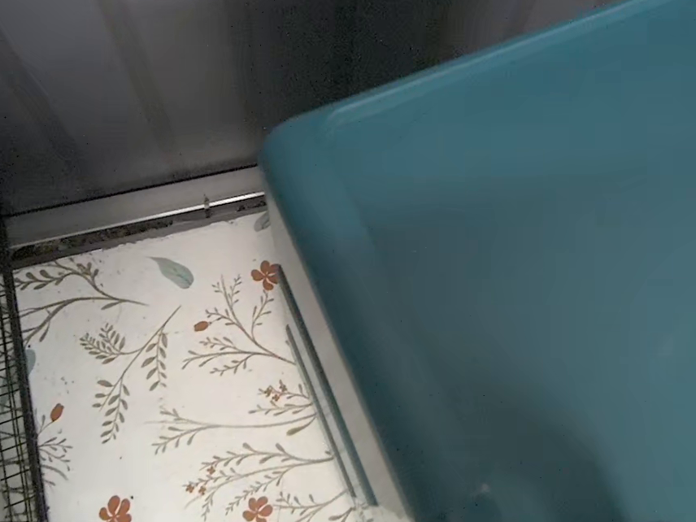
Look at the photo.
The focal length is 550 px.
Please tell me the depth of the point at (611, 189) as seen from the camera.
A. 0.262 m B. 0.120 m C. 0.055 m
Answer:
B
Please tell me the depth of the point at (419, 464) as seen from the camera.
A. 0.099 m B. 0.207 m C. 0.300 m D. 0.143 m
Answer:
A
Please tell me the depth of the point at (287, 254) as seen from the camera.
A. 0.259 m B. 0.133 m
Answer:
B
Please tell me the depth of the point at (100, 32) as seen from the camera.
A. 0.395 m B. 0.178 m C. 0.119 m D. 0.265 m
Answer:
D
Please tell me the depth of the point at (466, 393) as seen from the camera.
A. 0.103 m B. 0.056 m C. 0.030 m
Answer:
A
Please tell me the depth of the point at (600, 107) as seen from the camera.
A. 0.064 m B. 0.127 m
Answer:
B
